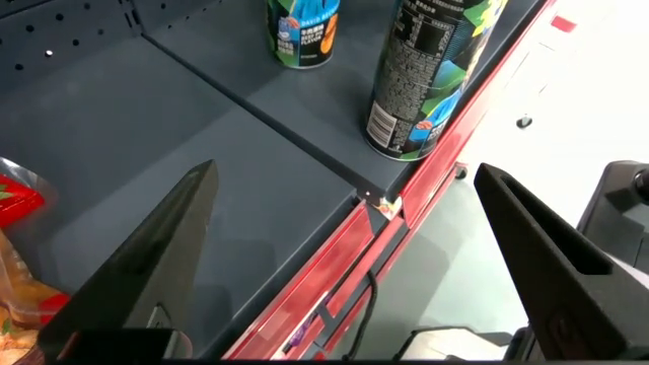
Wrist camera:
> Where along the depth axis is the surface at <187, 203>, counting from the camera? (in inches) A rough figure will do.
4 inches.
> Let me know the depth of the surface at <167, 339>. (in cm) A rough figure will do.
6 centimeters.
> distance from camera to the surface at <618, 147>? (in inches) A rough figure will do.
62 inches.
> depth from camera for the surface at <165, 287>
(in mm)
83 millimeters.
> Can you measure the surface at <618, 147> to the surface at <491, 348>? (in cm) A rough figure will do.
132 centimeters.
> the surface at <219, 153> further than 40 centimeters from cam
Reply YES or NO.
NO.
